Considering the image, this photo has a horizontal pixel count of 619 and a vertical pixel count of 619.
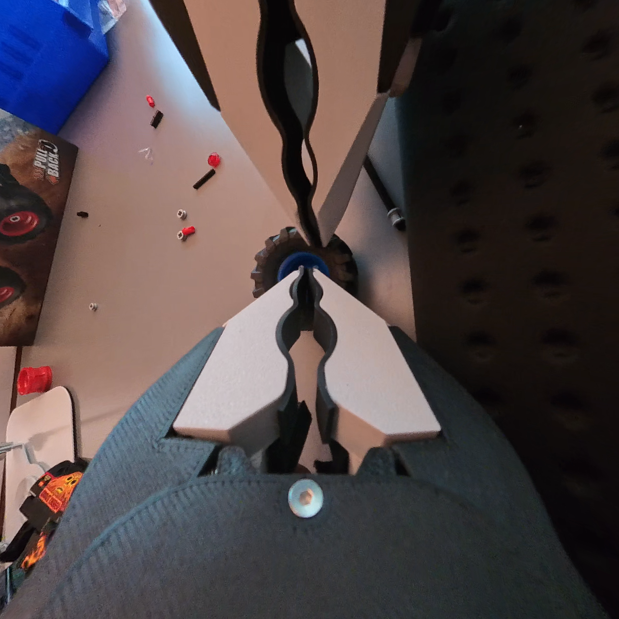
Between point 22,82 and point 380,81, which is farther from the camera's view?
point 22,82

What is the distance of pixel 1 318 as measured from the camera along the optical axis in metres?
0.33

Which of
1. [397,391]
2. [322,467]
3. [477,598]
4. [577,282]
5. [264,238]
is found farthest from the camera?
[264,238]

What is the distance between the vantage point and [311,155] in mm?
98

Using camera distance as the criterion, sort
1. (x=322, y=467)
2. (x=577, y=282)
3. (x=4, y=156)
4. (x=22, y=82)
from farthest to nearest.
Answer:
1. (x=22, y=82)
2. (x=4, y=156)
3. (x=322, y=467)
4. (x=577, y=282)

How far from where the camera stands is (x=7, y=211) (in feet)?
1.02

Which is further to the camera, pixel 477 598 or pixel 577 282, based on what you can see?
pixel 577 282

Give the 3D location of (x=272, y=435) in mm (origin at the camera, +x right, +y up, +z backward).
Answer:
(-9, -32, -72)

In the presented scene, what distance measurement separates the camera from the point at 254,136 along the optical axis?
0.331 ft

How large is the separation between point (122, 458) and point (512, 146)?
0.536ft

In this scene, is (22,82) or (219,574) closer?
(219,574)

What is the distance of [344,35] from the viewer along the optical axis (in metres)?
0.07

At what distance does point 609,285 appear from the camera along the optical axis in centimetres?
9.4

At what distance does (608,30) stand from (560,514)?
0.17 meters

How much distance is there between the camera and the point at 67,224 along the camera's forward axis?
344 millimetres

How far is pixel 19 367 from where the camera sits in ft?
1.21

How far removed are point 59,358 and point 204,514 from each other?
384 mm

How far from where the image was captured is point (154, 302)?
0.24 meters

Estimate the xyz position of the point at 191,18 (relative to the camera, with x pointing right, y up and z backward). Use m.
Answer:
(-0.036, 0.089, -0.083)

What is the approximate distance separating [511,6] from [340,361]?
0.540 feet

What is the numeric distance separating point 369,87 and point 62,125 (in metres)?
0.51

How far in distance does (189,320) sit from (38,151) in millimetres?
308

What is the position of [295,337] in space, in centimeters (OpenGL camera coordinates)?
(-0.5, -1.1, -10.9)
